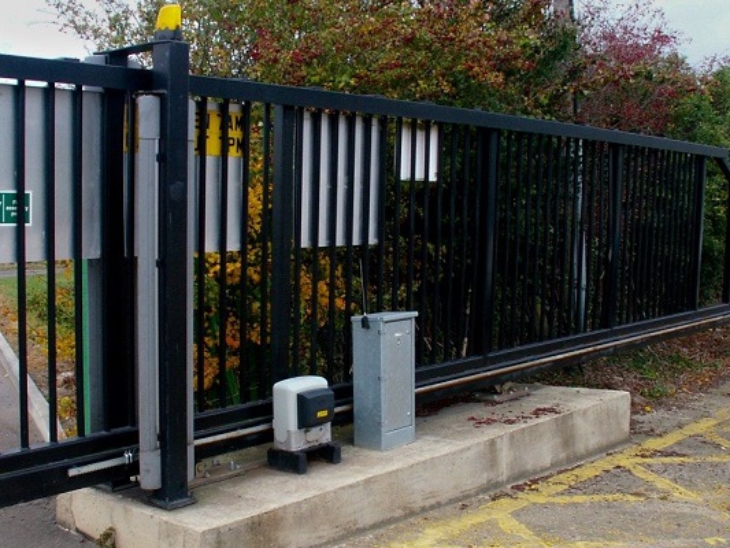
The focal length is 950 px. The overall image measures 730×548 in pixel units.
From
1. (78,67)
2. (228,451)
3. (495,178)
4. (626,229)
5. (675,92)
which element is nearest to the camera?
(78,67)

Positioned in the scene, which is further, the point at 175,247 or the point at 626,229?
the point at 626,229

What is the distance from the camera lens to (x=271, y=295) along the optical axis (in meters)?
4.94

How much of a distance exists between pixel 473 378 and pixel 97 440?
2722 mm

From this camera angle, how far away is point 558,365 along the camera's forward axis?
6.96 m

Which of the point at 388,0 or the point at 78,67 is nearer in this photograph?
the point at 78,67

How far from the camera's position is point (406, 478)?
4939mm

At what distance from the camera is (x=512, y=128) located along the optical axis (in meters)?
6.35

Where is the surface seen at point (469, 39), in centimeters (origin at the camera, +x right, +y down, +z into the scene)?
(87, -197, 801)

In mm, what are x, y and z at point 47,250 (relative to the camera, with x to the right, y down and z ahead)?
(-1314, -99, 3903)

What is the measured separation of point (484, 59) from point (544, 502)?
13.2 ft

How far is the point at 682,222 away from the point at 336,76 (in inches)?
140

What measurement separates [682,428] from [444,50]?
12.0ft

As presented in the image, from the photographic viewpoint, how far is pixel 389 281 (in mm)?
6473

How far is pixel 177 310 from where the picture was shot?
4.10m

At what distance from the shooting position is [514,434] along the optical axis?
5.76 metres

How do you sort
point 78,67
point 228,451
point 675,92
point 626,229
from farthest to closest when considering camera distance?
point 675,92
point 626,229
point 228,451
point 78,67

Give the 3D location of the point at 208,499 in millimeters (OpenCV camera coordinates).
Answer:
(-710, 1025, 4312)

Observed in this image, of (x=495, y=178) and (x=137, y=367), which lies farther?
(x=495, y=178)

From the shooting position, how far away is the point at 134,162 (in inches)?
163

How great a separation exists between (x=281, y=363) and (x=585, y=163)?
346cm

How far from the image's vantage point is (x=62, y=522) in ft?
15.6

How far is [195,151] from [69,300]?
9.88 ft
